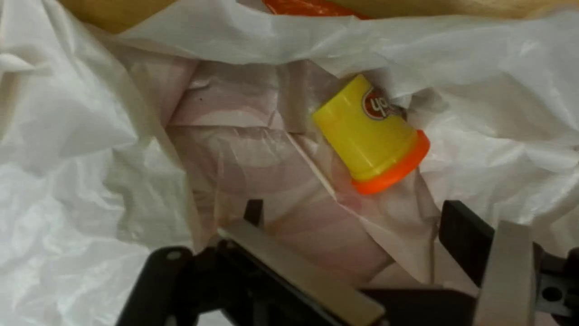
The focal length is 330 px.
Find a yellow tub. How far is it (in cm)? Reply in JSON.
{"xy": [368, 131], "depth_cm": 17.8}
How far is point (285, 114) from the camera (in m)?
0.19
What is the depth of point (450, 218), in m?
0.15
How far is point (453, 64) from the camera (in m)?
0.14
